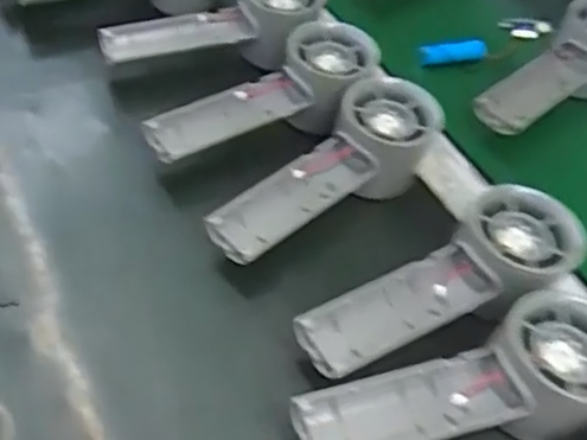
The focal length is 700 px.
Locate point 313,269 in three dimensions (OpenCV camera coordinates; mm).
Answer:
(11, 30, 440)

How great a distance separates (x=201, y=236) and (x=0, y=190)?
0.421 ft

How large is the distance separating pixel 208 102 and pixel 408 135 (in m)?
0.125

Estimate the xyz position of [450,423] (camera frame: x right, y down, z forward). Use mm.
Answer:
(71, 95, 348)

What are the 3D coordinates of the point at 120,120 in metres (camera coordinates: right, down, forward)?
(-0.117, -0.068, 0.460)

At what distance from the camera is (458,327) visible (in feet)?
1.242

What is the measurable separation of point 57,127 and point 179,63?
98 mm

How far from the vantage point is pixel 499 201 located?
41.1cm

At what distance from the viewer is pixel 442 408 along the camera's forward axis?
1.151 ft

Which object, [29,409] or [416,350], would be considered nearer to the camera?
[29,409]

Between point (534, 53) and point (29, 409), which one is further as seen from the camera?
point (534, 53)

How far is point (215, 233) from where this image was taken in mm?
391

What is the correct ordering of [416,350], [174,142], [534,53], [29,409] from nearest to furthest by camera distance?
[29,409], [416,350], [174,142], [534,53]

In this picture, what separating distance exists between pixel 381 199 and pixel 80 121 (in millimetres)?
204

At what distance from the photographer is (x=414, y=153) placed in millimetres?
429

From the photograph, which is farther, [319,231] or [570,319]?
[319,231]

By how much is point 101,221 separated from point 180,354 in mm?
103

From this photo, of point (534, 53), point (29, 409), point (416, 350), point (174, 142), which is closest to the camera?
point (29, 409)

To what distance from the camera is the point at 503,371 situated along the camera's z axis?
0.361 meters

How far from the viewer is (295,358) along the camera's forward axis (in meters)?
0.412

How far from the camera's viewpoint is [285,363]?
1.345ft

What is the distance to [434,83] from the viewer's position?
0.567 metres

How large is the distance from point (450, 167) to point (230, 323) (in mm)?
179
